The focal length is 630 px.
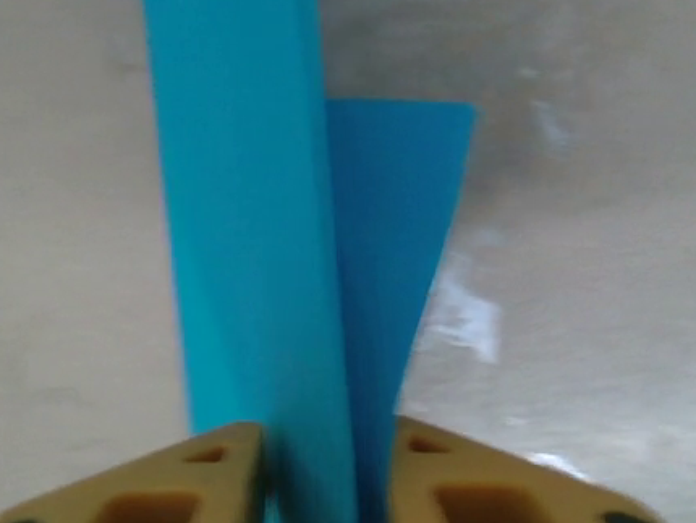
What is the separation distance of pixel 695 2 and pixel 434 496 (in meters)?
0.104

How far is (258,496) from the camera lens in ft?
0.232

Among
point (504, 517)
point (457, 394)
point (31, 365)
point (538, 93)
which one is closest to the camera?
point (504, 517)

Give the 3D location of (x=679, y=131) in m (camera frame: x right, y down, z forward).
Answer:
(0.065, -0.025, 0.125)

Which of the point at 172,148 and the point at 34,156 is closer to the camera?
the point at 172,148

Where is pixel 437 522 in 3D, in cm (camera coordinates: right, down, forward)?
(0.9, 2.6, 6.6)

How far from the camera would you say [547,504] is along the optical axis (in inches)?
2.70

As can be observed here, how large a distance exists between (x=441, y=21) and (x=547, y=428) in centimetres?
9.2

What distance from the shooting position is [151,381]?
167 mm

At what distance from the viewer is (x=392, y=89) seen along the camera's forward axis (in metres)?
0.134

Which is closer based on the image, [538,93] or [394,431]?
[394,431]

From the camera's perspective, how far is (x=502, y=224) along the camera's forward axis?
0.450ft

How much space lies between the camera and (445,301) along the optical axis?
0.473ft

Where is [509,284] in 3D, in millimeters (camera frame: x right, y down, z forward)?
(35, 5, 140)

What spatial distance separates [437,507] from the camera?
0.239 ft

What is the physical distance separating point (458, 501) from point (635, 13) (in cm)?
9.8

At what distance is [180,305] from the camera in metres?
0.158

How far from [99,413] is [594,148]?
0.142 metres

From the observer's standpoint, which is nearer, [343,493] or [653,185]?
[343,493]

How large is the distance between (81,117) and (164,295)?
4.9 centimetres

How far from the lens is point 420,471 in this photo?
0.249 ft

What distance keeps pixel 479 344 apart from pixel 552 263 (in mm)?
24

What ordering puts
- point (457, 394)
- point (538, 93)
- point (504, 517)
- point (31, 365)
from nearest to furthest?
point (504, 517) → point (538, 93) → point (457, 394) → point (31, 365)
